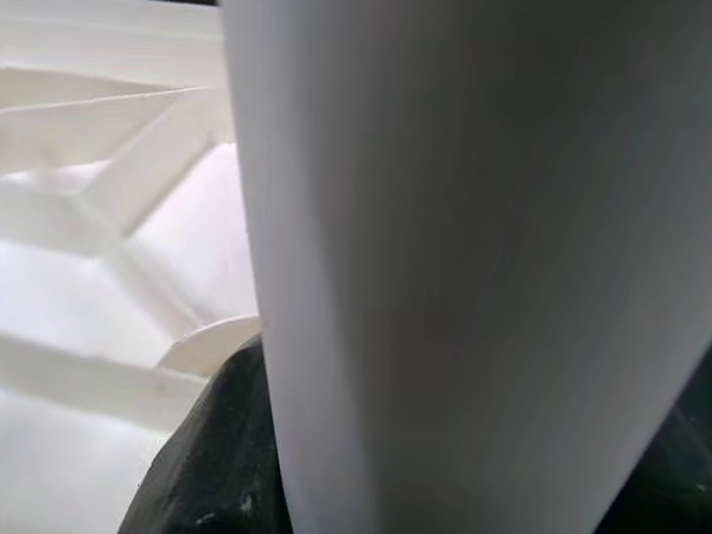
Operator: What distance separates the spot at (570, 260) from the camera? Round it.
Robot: 0.05m.
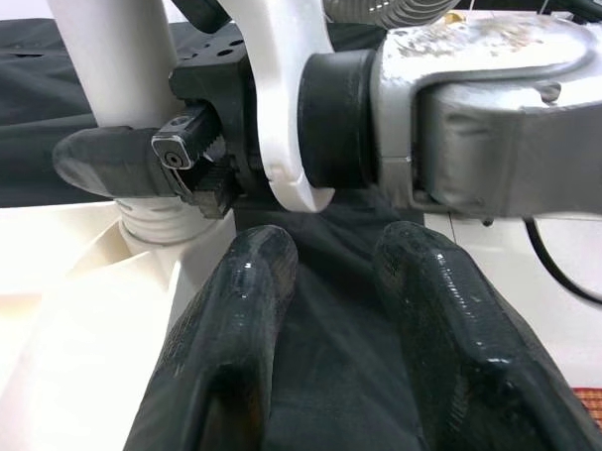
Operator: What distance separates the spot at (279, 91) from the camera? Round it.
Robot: 0.11m.
